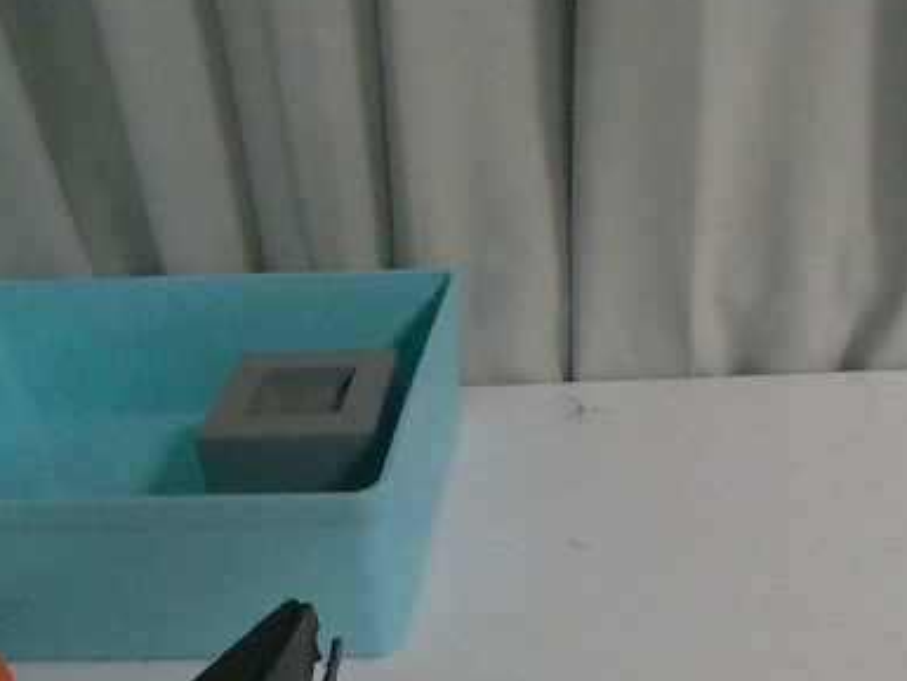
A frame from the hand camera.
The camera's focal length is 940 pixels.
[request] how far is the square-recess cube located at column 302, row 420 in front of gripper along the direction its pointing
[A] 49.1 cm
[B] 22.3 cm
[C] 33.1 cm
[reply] [C]
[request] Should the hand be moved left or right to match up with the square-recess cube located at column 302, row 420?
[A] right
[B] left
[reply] [B]
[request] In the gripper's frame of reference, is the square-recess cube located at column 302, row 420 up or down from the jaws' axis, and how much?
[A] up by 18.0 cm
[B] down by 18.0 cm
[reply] [B]
